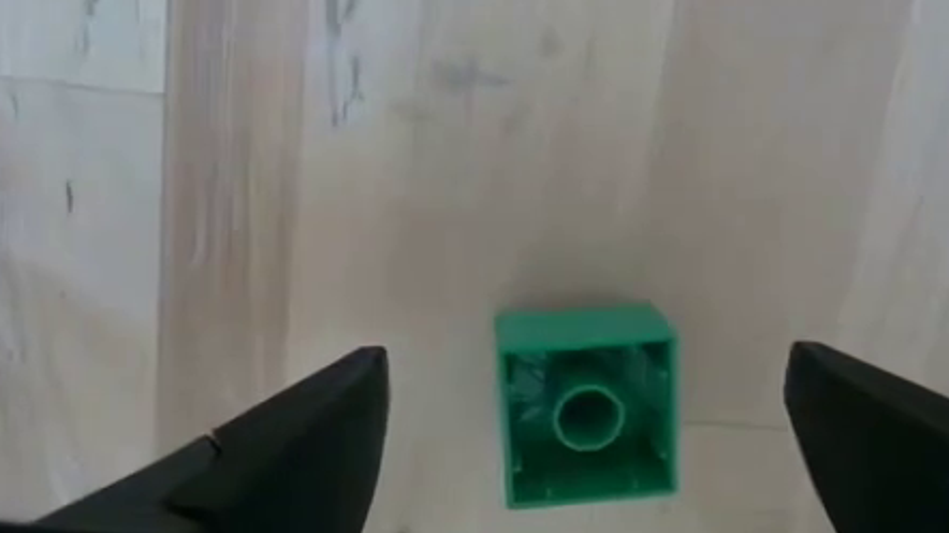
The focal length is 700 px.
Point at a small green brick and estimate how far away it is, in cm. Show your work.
Pixel: (582, 405)
Edges: (583, 307), (596, 500)
Size in pixels = sqrt((596 - 583)**2 + (500 - 307)**2) = 193 px
Real size ~ 3.5 cm
Depth = focal length * real size / size in pixels = 700 * 3.5 / 193 = 12.7 cm
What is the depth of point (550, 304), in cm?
13.8
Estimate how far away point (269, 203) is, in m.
0.131
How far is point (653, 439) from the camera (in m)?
0.125
